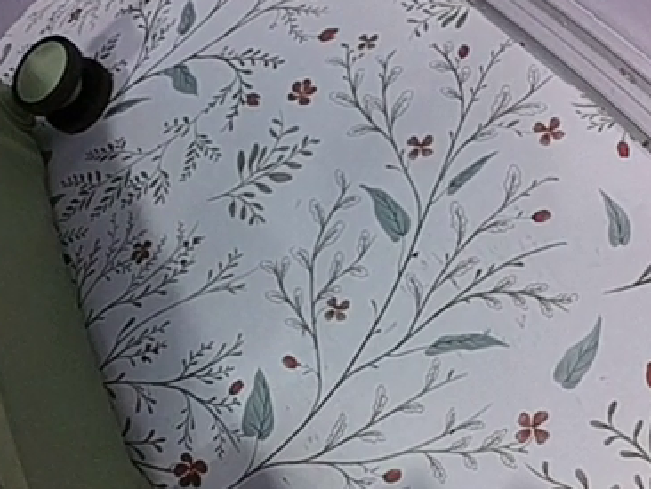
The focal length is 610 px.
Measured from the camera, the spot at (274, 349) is 28 cm away.
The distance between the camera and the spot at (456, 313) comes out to 26 cm.
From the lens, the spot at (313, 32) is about 34 cm away.
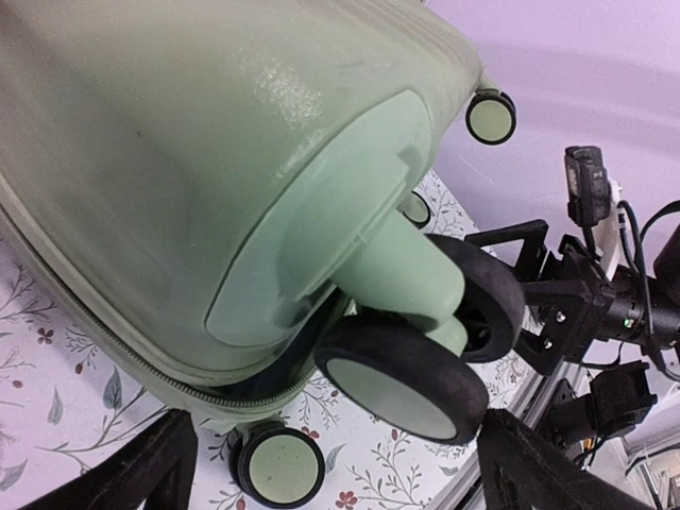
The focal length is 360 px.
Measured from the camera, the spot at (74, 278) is 11 cm away.
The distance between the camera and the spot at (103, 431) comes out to 19 cm.
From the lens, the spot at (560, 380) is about 48 cm away.
